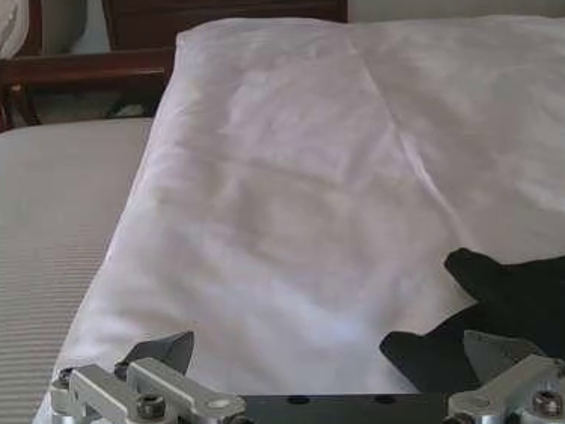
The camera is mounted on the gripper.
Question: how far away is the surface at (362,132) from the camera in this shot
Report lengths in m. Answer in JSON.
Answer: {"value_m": 0.714}

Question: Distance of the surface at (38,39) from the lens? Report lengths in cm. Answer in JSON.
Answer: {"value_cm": 258.5}

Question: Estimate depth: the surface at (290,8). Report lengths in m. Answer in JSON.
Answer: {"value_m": 2.815}

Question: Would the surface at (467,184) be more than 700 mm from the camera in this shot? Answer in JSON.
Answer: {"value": false}

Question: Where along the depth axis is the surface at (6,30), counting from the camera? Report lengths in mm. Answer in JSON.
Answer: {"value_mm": 2613}

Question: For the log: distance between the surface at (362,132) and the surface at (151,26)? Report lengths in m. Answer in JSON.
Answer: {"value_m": 2.351}

